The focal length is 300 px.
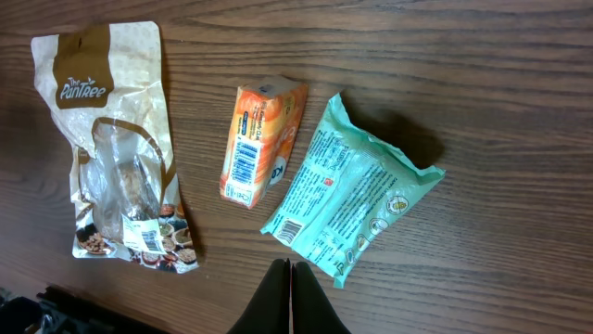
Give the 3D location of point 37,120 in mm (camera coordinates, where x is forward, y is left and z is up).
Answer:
(323, 278, 49)

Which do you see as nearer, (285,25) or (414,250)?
(285,25)

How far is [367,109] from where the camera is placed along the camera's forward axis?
0.19 meters

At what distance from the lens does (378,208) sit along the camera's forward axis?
0.594 ft

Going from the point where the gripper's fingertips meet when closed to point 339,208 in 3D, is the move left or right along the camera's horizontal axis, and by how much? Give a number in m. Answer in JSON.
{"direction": "right", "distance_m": 0.031}

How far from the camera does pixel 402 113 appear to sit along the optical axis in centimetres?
18.4

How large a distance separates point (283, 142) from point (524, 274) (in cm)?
17.8

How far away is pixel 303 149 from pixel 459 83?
0.345ft

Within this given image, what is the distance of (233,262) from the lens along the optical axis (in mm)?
291

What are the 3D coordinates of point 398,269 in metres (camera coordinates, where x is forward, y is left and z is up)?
(0.226, -0.079, -0.078)

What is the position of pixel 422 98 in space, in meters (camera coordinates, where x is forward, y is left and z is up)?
(0.177, -0.076, 0.039)

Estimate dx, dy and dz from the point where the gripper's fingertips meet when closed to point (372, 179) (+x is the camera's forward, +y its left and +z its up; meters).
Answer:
(0.085, -0.047, 0.027)

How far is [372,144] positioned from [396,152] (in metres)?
0.01

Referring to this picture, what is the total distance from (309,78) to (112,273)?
366mm

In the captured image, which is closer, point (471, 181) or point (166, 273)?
point (471, 181)

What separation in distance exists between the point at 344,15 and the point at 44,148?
1.176ft

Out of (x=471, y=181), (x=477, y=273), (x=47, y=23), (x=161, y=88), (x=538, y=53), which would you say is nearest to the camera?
(x=538, y=53)

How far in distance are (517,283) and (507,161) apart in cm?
8.7

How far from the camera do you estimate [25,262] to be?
0.47 metres

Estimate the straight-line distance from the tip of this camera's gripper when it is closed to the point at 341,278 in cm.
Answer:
14.2

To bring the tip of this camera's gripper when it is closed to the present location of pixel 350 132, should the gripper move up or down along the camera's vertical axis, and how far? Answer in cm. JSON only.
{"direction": "up", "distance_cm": 5.5}

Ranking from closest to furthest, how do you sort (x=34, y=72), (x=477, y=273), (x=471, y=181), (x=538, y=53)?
(x=538, y=53) < (x=471, y=181) < (x=477, y=273) < (x=34, y=72)

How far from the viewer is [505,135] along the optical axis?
0.551 feet

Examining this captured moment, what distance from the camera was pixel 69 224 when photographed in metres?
0.38

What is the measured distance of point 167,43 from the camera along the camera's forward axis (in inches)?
8.91

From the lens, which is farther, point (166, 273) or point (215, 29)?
point (166, 273)

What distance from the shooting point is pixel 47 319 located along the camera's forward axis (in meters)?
0.45
